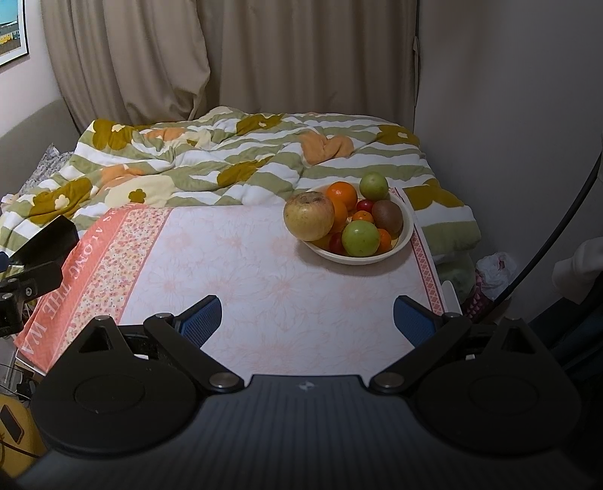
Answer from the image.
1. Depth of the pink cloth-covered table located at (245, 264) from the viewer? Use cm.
42.2
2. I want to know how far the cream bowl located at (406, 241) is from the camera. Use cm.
40.1
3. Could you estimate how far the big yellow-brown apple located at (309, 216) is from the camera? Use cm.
37.5
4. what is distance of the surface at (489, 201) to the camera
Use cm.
81.2
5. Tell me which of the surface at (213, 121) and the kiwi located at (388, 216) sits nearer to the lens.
kiwi located at (388, 216)
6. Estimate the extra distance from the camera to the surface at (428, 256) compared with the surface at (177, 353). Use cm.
34.1
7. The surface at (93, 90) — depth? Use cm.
117.3
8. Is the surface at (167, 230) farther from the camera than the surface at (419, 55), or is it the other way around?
surface at (419, 55)
